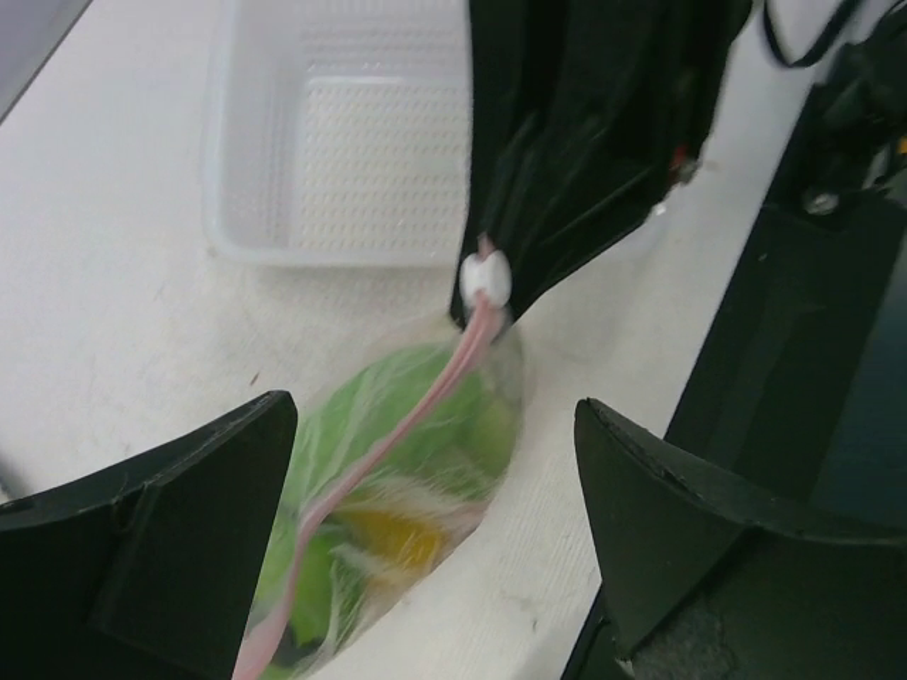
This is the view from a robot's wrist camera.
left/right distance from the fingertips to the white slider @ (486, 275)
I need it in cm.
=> right by 1.5 cm
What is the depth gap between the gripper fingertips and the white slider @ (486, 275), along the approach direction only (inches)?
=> 1.7 in
